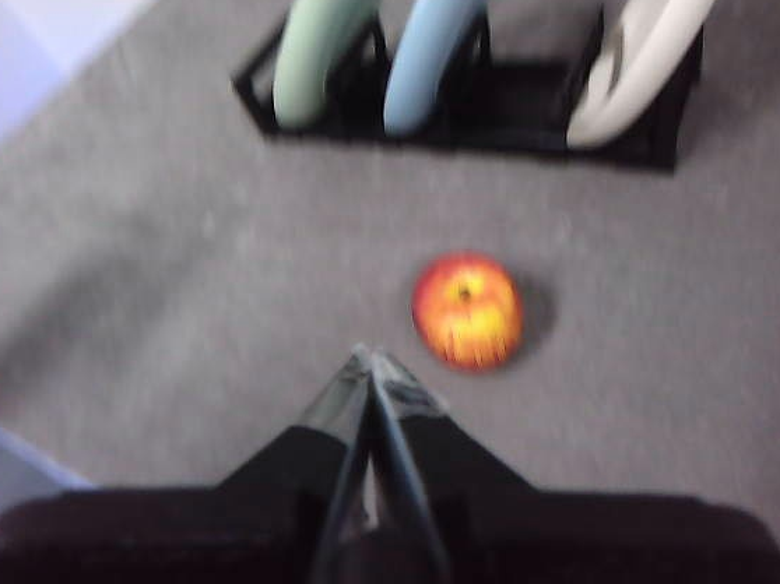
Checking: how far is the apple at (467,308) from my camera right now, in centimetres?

About 38.4 cm.

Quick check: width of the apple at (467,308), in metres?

About 0.067 m.

